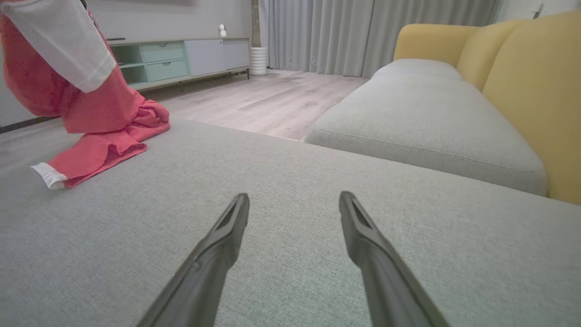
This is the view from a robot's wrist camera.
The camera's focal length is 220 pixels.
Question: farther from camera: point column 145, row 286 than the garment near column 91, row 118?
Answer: nope

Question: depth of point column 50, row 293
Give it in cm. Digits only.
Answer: 17.3

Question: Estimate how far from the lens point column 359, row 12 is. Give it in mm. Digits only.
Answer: 3030

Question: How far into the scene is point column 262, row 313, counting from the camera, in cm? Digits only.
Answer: 15.6

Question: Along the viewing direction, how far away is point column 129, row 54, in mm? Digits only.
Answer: 1812

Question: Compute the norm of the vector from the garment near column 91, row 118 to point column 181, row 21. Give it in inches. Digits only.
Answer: 107.6

